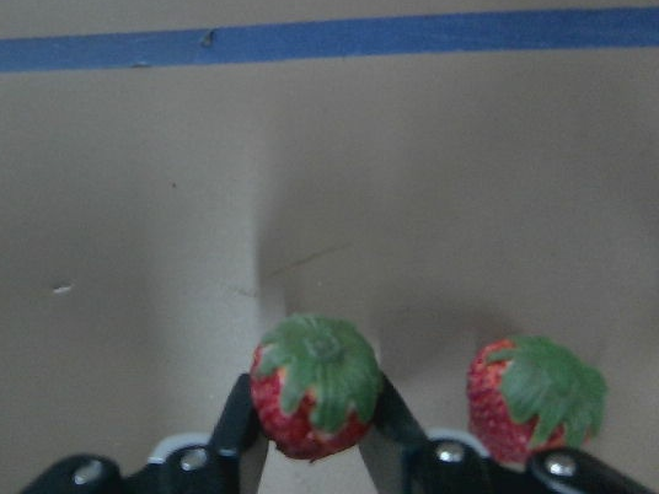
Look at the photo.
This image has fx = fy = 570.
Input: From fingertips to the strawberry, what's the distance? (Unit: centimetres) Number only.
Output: 4
